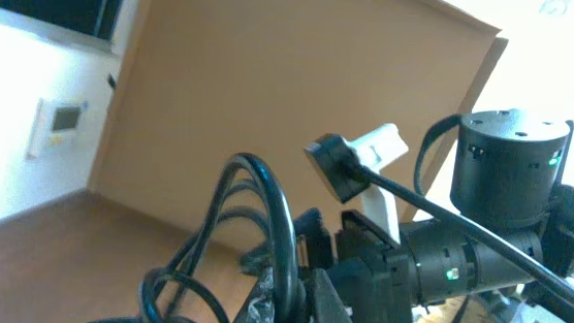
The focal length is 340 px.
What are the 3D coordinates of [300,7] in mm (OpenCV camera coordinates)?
(34, -373, 816)

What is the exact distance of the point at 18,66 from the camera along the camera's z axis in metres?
0.592

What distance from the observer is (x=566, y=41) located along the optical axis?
2.177 metres

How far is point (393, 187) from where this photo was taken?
191 millimetres

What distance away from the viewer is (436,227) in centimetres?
22.1

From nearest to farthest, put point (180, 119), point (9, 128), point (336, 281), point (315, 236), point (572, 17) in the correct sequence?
1. point (336, 281)
2. point (315, 236)
3. point (9, 128)
4. point (180, 119)
5. point (572, 17)

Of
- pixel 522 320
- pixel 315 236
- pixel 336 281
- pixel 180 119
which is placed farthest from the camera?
pixel 180 119

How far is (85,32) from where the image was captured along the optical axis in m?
0.799

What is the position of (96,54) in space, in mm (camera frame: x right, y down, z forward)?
(-431, -243, 778)

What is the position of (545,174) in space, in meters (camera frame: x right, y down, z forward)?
(0.155, 0.008, 0.192)

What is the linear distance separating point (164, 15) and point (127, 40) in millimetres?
118

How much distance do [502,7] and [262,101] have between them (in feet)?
7.176

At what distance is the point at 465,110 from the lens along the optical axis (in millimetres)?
820

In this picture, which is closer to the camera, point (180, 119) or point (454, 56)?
point (454, 56)

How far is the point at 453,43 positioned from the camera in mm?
798

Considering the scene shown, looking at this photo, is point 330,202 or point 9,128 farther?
point 330,202

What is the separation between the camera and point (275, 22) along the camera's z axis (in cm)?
83.0

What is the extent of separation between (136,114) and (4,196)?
0.343 m

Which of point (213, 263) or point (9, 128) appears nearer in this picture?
point (9, 128)

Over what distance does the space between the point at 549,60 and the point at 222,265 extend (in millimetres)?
2577

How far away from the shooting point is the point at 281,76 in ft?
2.797

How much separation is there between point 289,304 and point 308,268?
0.688ft

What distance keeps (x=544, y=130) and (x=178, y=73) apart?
841mm
